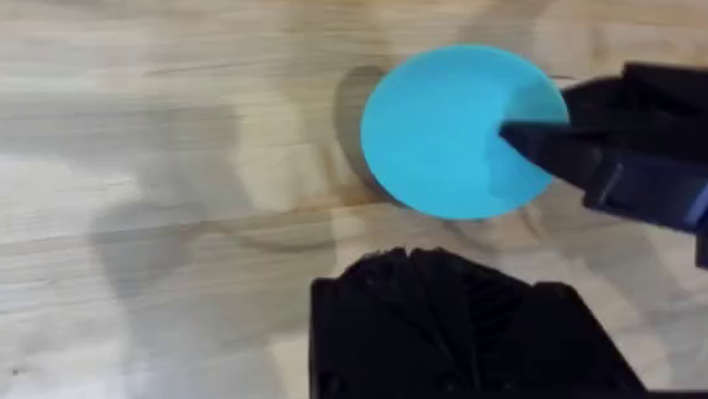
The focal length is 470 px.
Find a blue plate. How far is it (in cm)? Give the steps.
Location: (442, 161)
Endpoints: (438, 215), (485, 47)
Apparent size = sqrt((485 - 438)^2 + (215 - 47)^2) = 174 px
Actual size ≈ 10.0 cm
Distance from the camera = focal length * actual size / apparent size = 470 * 10.0 / 174 = 27.0 cm
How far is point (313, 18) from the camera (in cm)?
31.4
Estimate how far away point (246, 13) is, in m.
0.297
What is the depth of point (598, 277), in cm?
44.1
